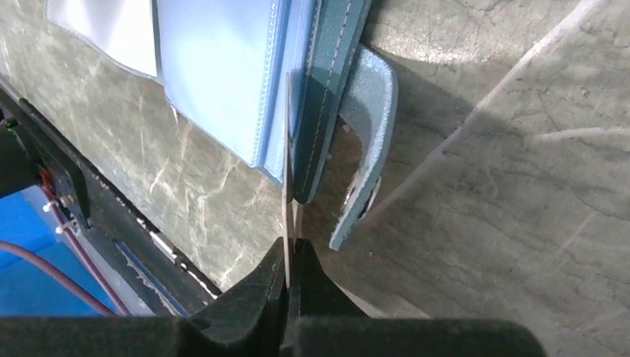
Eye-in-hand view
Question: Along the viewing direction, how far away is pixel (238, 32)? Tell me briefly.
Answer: Approximately 12.9 cm.

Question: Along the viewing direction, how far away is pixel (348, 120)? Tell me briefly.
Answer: Approximately 11.7 cm.

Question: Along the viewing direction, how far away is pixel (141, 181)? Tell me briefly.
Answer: Approximately 25.9 cm.

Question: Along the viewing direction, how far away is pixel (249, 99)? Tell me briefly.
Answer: Approximately 13.7 cm.

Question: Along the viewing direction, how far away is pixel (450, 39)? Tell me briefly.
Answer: Approximately 9.2 cm.

